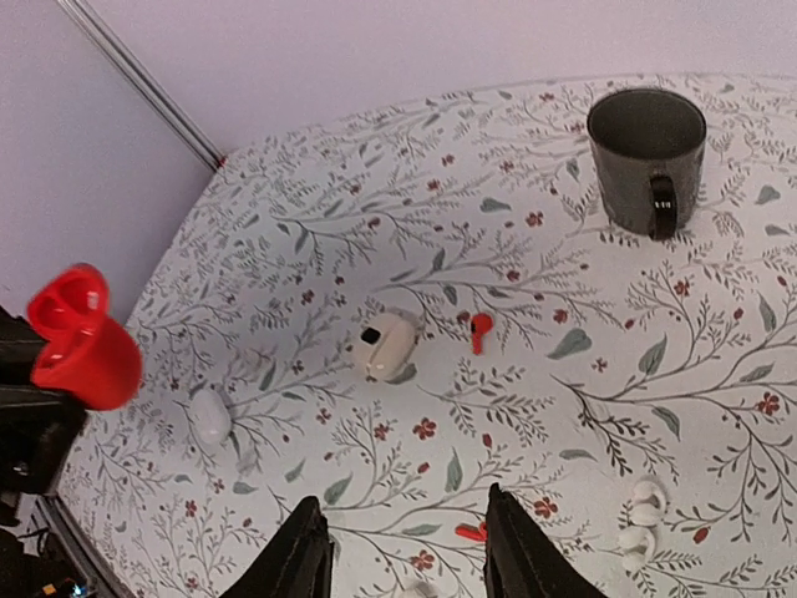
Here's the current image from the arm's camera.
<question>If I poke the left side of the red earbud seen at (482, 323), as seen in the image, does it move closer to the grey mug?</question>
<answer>yes</answer>
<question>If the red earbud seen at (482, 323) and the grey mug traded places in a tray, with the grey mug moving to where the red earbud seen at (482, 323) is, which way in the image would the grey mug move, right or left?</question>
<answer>left</answer>
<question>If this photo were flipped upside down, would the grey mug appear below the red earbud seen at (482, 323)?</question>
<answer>yes</answer>
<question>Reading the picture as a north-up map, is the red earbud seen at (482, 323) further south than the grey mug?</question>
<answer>yes</answer>
